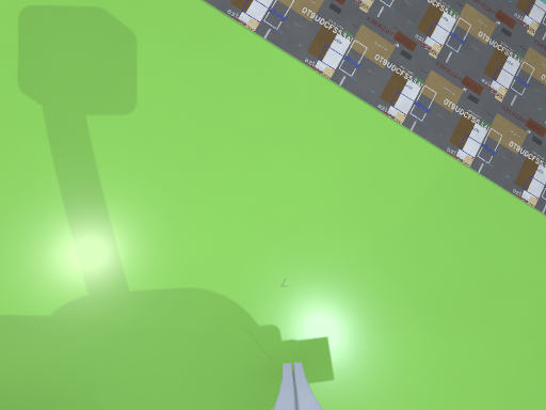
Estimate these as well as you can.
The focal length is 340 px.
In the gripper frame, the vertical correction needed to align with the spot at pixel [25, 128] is 0.100 m up.
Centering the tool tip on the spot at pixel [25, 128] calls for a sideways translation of 0.109 m to the left.
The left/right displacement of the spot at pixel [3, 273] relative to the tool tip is 0.115 m to the left.
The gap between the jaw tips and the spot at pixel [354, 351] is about 0.032 m.
